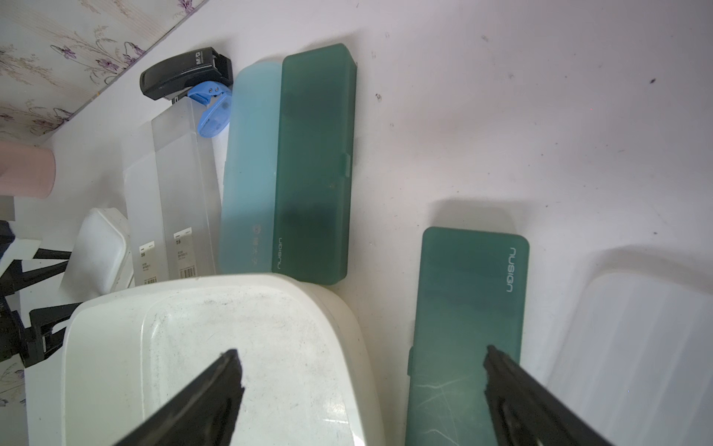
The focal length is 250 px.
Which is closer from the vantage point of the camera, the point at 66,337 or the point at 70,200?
the point at 66,337

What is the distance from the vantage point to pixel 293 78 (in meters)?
0.234

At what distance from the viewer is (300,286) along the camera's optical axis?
16.0cm

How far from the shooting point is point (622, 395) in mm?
157

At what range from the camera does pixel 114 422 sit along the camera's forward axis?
29.9 centimetres

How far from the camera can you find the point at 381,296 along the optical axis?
218mm

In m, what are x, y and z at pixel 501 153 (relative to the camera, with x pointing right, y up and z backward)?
(0.108, 0.048, -0.187)

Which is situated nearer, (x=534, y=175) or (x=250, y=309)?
(x=534, y=175)

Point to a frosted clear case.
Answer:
[636,348]

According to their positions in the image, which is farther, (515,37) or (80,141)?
(80,141)

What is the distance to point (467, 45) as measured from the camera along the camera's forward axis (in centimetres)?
19.8

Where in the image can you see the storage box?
(339, 305)

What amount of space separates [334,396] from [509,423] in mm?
187

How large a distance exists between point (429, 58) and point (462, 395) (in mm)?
242

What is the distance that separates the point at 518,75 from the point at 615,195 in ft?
0.330

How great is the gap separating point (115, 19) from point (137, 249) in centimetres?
28.6

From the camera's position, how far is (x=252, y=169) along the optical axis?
0.844 ft

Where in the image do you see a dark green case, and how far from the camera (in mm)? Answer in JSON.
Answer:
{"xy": [467, 309], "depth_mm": 172}

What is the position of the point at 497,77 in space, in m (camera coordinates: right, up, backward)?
(0.107, 0.102, -0.189)

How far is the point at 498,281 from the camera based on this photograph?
0.165m
